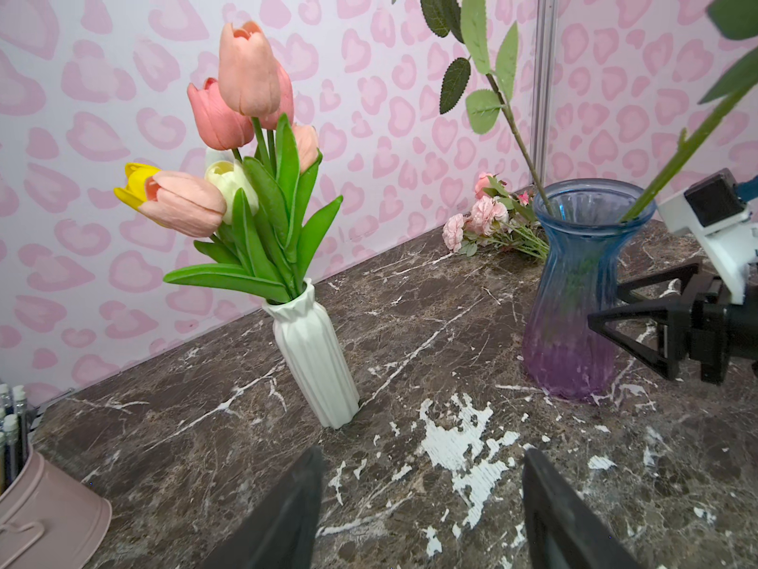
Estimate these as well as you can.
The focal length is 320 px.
Measured from the fingertips, the white ribbed vase @ (316, 359) is 26.0cm away.
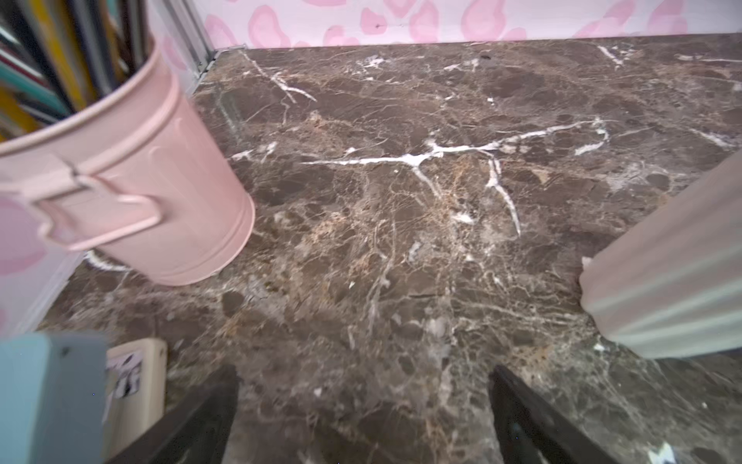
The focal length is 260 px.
Measured from the fingertips, the white ribbed vase @ (662, 272) is 13.0cm away.
